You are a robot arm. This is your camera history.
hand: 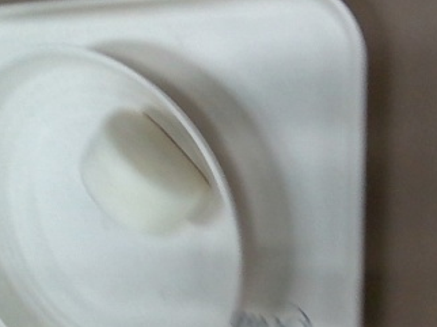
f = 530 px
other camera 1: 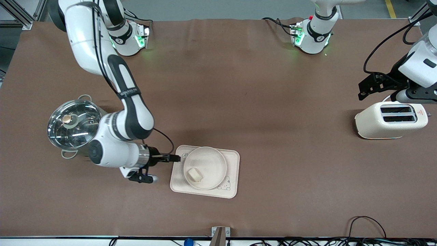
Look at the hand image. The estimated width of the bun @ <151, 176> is 7 cm.
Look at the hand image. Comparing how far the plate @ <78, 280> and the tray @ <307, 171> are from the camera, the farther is the plate.
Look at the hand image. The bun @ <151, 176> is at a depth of 28 cm.
